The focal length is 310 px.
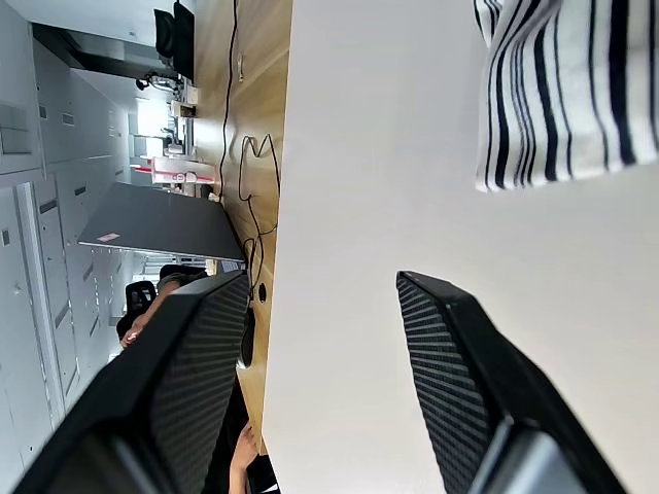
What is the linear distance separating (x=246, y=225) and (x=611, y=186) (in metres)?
0.572

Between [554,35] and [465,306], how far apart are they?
0.100 m

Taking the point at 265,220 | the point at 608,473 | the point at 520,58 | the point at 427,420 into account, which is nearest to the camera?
the point at 608,473

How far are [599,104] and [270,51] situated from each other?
436 millimetres

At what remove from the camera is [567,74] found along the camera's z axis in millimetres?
98

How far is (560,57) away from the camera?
0.099 m

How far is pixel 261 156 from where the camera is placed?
0.492 meters

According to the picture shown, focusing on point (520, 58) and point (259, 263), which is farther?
point (259, 263)

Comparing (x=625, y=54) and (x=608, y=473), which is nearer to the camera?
(x=608, y=473)

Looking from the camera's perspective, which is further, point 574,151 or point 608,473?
point 574,151

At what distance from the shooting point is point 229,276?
0.092 metres

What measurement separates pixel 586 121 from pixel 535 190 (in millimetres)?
24

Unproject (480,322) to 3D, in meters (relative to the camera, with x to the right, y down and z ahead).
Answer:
(0.030, 0.012, 0.063)

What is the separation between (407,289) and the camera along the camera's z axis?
0.092m

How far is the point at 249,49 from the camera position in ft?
1.728

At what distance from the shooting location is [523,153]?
114 millimetres

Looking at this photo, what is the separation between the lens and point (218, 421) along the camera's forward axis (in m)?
0.077

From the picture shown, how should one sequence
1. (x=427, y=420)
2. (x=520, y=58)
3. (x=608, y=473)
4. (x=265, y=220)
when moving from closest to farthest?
(x=608, y=473), (x=427, y=420), (x=520, y=58), (x=265, y=220)

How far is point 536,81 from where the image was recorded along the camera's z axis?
0.107m

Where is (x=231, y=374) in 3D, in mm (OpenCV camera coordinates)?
(-27, 30, 84)

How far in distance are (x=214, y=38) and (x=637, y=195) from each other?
1.029 metres

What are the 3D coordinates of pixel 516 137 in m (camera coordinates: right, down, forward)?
(0.069, -0.047, 0.116)
